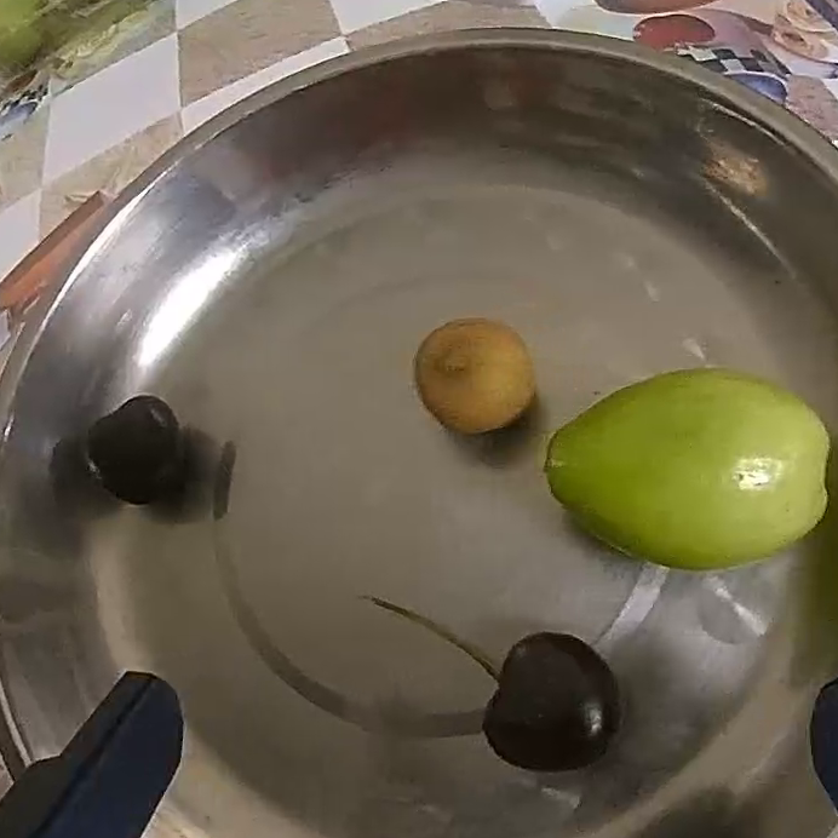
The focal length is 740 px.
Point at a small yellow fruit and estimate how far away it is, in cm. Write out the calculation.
Location: (471, 369)
Edge pixels: (415, 383), (532, 369)
Span in pixels = √((532 − 415)² + (383 − 369)²) = 118 px
True span ≈ 2.4 cm
Depth = focal length × true span / span in pixels = 740 × 2.4 / 118 = 15.1 cm
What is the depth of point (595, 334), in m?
0.17
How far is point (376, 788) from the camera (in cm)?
14.9
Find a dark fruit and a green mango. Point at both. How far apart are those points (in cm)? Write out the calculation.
Dark fruit: pixel (552, 713), depth ≈ 12.8 cm
Green mango: pixel (700, 468), depth ≈ 12.4 cm
Gap in the image plane ≈ 5.1 cm
Depth gap = 12.8 − 12.4 = 0.4 cm
Distance = √(gap in the image plane² + depth gap²) = √(5.1² + 0.4²) = 5.1 cm
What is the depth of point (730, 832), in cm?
12.5
